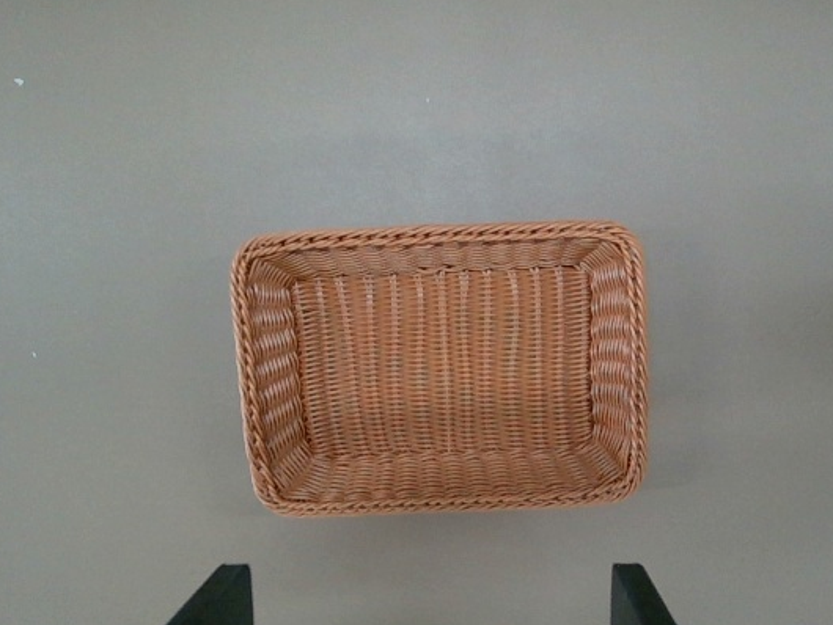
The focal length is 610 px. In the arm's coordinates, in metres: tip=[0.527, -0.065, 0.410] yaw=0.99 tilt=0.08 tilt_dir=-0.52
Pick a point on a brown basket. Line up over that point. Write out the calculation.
Brown basket: at (433, 368)
Going straight down, the gripper lands at: (458, 342)
Error right in the image ≈ -0.025 m
Error up in the image ≈ -0.024 m
Image right, in the arm's axes = (cos(yaw), sin(yaw)) = (cos(0.99), sin(0.99)) = (0.549, 0.836)
Image up, in the arm's axes = (-sin(yaw), cos(yaw)) = (-0.836, 0.549)
Move = error right × image right + error up × image up = -0.025 × (0.549, 0.836) + (-0.024) × (-0.836, 0.549) = (0.006, -0.034) m
Target = tip + move = (0.527, -0.065) + (0.006, -0.034) = (0.533, -0.099) m
Length of the move = √(0.006² + (-0.034)²) = 0.035 m
Lined up before the move (within 0.02 m)? 0.035 ≥ 0.02, so no
